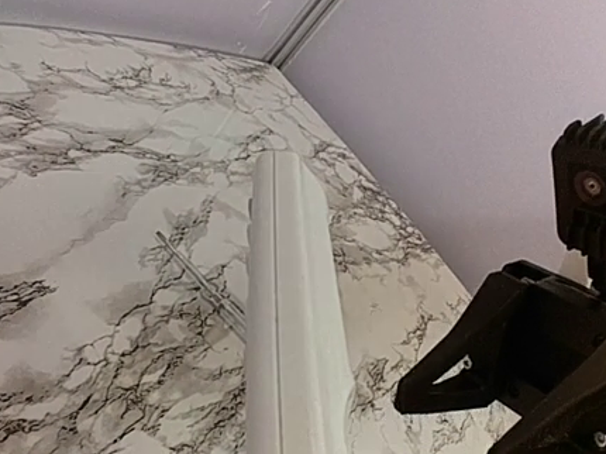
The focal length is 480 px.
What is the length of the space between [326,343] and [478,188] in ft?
2.191

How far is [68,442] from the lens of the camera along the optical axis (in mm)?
213

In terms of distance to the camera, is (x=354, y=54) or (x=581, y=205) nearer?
(x=581, y=205)

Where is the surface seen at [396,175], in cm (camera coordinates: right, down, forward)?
(15.3, -8.5, 76.9)

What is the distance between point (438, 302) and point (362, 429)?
281 millimetres

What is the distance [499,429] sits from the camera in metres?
0.484

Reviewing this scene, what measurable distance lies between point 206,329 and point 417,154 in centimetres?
52.2

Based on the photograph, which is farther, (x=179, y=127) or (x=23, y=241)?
(x=179, y=127)

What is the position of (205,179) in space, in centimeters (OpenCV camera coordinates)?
(-9.4, -4.6, 45.2)

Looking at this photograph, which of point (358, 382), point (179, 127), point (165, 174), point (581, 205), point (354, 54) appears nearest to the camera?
point (581, 205)

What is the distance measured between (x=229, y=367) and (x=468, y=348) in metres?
0.191

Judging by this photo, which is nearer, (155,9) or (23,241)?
(23,241)

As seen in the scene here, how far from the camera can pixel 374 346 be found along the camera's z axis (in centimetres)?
44.4

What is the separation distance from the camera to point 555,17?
1.953 ft

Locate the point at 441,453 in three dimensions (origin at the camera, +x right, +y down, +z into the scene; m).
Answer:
(0.129, 0.209, 0.394)

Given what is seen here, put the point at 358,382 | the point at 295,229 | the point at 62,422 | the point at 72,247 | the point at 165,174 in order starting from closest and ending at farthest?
the point at 295,229 < the point at 62,422 < the point at 72,247 < the point at 358,382 < the point at 165,174

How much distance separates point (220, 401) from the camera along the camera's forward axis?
296 mm

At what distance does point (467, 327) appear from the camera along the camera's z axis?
0.602 ft

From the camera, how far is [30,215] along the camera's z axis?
0.294 meters

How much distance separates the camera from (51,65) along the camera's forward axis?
16.33 inches

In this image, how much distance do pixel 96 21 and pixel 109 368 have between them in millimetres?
459

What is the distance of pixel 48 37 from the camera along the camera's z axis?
1.449 feet

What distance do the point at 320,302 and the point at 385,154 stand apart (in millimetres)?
702
